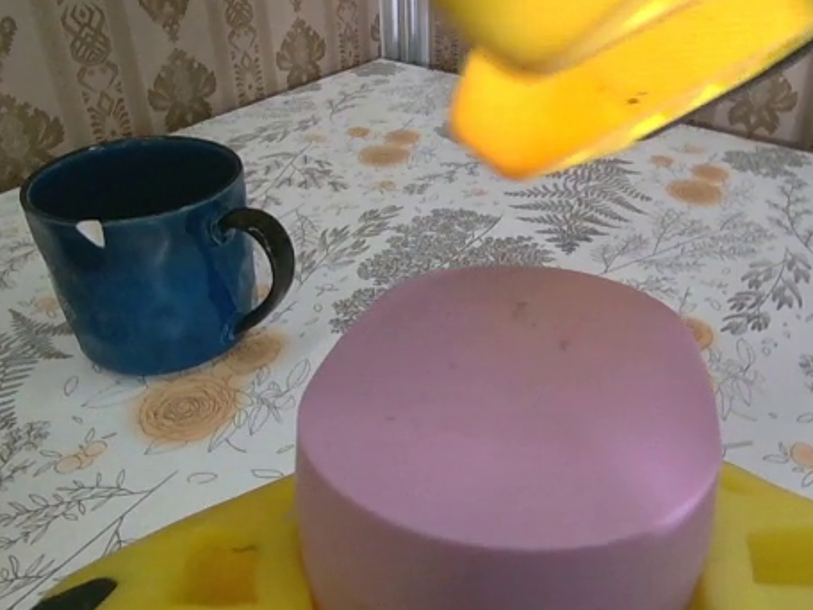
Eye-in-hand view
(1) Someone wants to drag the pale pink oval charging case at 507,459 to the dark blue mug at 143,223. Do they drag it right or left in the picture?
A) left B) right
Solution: A)
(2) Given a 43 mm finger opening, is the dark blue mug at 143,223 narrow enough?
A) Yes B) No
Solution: B)
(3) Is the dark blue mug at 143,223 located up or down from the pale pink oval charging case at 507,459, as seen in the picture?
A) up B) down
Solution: A)
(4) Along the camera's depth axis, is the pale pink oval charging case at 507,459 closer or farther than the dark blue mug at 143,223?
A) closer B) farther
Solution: A)
